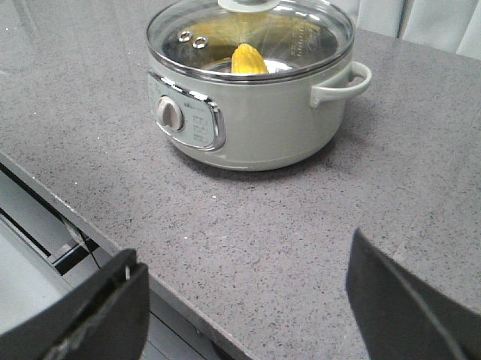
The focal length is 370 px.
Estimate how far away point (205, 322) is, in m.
0.324
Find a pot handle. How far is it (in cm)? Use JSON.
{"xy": [319, 93], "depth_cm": 36.7}
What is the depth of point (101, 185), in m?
0.445
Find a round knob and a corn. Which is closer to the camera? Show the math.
Round knob: at (169, 115), depth ≈ 39.8 cm
Corn: at (248, 61), depth ≈ 47.0 cm
Comparison: 39.8 < 47.0
Closer: round knob
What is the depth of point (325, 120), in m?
0.411
